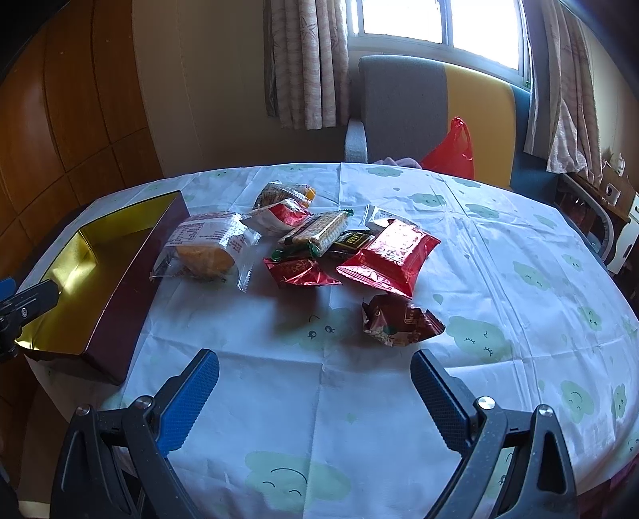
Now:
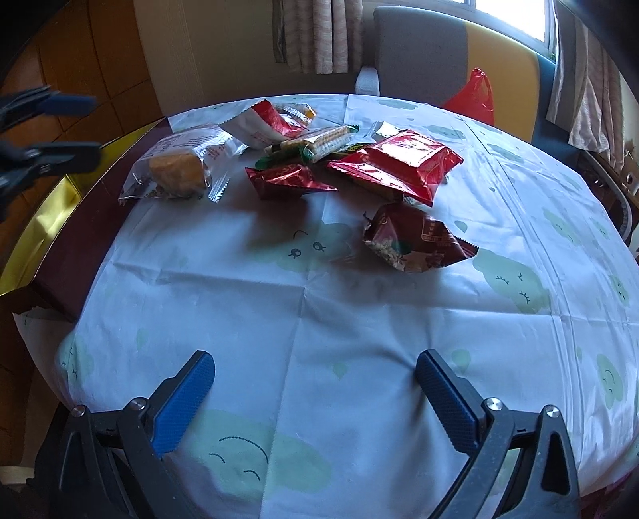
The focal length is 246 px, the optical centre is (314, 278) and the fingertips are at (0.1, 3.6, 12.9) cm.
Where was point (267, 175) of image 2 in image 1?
[284, 270]
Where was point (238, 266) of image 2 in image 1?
[270, 347]
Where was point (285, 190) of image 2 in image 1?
[300, 283]
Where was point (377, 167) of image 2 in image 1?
[371, 267]
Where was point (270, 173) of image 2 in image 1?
[286, 267]
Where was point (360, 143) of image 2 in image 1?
[356, 231]
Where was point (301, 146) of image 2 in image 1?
[310, 243]
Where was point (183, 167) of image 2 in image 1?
[211, 256]
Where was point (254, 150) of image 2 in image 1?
[267, 237]
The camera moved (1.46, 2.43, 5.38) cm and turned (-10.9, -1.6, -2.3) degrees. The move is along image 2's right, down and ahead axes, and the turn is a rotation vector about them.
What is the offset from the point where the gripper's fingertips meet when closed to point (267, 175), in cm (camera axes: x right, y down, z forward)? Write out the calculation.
Same point in image 1: (284, 270)
Lens distortion: too large to triangulate
Depth ≈ 16.2 cm
Right of the camera ≈ -3.3 cm
Down from the camera ≈ -7.4 cm
From the fingertips = (right, down, depth) - fingertips = (-3.3, -7.4, 16.2) - (0.1, 3.6, 12.9) = (-3.4, -11.0, 3.3) cm
Between the fingers? no
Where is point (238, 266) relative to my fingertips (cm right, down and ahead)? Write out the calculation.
Same point in image 1: (270, 347)
Lens distortion: small
With the camera's turn undone = (270, 347) rotated by (10.9, 1.6, 2.3) degrees = (277, 297)
Disparity in x = 277 - 238 = 39 px
Pixels from centre = 277 - 314 = -37 px
Depth = (focal length × move right - pixels from centre × move ahead) / disparity = (246 × 1.46 - (-37) × 5.38) / 39 = (359.16 - (-199.06)) / 39 = 558.22 / 39 = 14.3 cm
Right of the camera ≈ -4.6 cm
Down from the camera ≈ -0.8 cm
From the fingertips = (right, down, depth) - fingertips = (-4.6, -0.8, 14.3) - (0.1, 3.6, 12.9) = (-4.7, -4.4, 1.4) cm
Between the fingers? no
